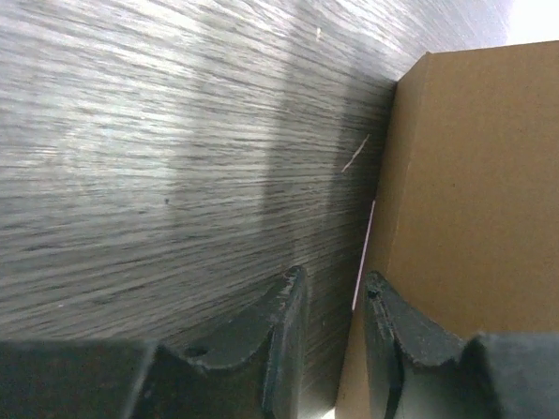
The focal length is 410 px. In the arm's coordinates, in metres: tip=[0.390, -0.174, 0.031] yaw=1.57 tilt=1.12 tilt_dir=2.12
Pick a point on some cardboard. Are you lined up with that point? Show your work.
Cardboard: pixel (499, 108)
Where the gripper would land, going straight down: (333, 276)
Offset right in the picture ≈ 0.019 m
Offset up in the picture ≈ 0.060 m
Picture right, in the arm's axes = (cos(yaw), sin(yaw)) = (cos(1.57), sin(1.57)) = (0.001, 1.000)
Picture up, in the arm's axes = (-sin(yaw), cos(yaw)) = (-1.000, 0.001)
Move = offset right * picture right + offset up * picture up = 0.019 * (0.001, 1.000) + 0.060 * (-1.000, 0.001) = (-0.060, 0.019) m
Goal = tip + move = (0.390, -0.174) + (-0.060, 0.019) = (0.330, -0.155) m
Length of the move = sqrt((-0.060)^2 + 0.019^2) = 0.063 m
Lined up (within 0.02 m)? 0.063 >= 0.02, so no
